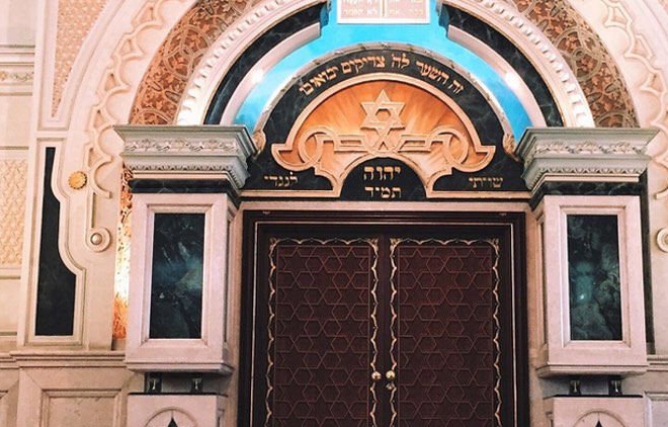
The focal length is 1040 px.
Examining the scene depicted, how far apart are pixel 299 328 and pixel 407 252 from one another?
944 mm

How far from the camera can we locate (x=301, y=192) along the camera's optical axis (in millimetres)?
7420

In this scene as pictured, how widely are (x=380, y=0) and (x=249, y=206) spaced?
174 cm

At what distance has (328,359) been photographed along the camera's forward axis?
7.25 m

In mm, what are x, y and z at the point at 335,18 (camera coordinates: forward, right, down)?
(7643, 15, -1420)

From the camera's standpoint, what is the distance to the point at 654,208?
6.97m

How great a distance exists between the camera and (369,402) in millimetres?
7173

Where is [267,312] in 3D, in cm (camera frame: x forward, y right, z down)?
(732, -47, 70)

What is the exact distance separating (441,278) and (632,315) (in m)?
1.47

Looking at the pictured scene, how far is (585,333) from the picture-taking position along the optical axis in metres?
6.40

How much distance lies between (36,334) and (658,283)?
4.13m

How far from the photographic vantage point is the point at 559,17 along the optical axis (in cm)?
743

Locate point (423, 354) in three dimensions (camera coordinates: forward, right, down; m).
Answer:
(7.24, 0.63, 1.00)

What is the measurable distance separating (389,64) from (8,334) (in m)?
3.27

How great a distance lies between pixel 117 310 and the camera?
22.6 ft

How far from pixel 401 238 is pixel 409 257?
0.15 m

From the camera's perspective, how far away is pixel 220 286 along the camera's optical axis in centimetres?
649

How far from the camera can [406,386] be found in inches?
283
